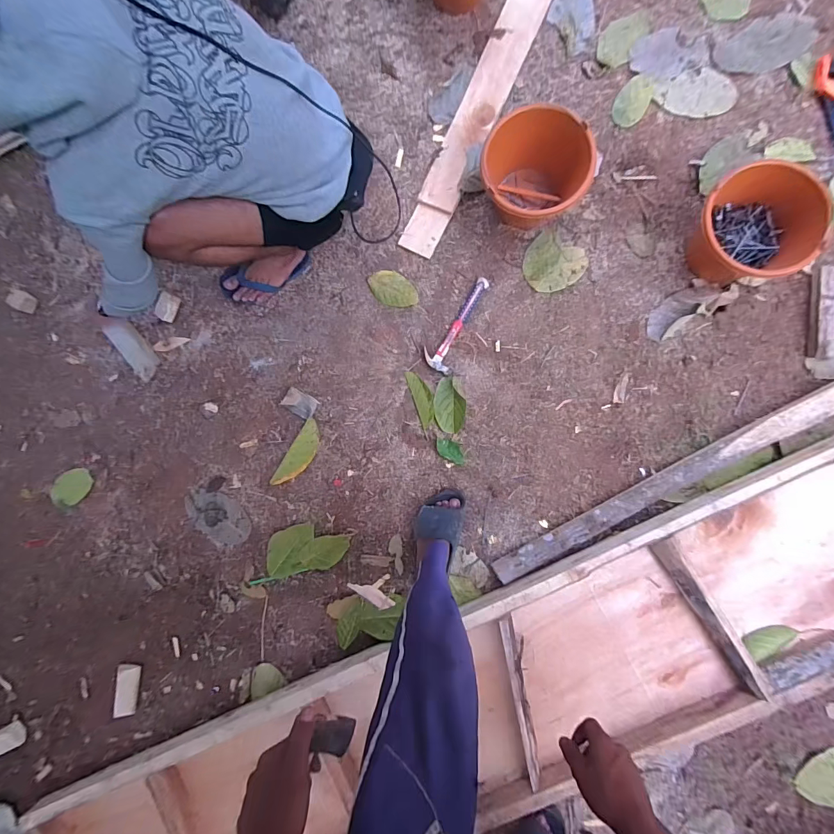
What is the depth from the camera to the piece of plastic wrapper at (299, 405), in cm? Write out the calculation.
Edge pixels: (285, 395), (315, 413)
Actual span parallel to the image plane ≈ 9.8 cm
Span in pixels = √((315 - 285)² + (413 - 395)²) = 35 px
Focal length ≈ 390 px
Depth = focal length × actual span / span in pixels = 390 × 9.8 / 35 = 109.2 cm
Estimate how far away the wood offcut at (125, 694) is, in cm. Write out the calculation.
Edge pixels: (130, 663), (123, 718)
Actual span parallel to the image plane ≈ 15.2 cm
Span in pixels = √((130 - 123)² + (718 - 663)²) = 55 px
Depth = focal length × actual span / span in pixels = 390 × 15.2 / 55 = 107.8 cm
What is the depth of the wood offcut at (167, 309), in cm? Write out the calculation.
Edge pixels: (172, 294), (162, 321)
Actual span parallel to the image plane ≈ 8.3 cm
Span in pixels = √((172 - 162)² + (321 - 294)²) = 29 px
Depth = focal length × actual span / span in pixels = 390 × 8.3 / 29 = 111.6 cm
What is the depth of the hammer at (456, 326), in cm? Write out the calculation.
Edge pixels: (480, 277), (436, 372)
Actual span parallel to the image plane ≈ 27.9 cm
Span in pixels = √((480 - 436)² + (372 - 277)²) = 105 px
Depth = focal length × actual span / span in pixels = 390 × 27.9 / 105 = 103.6 cm
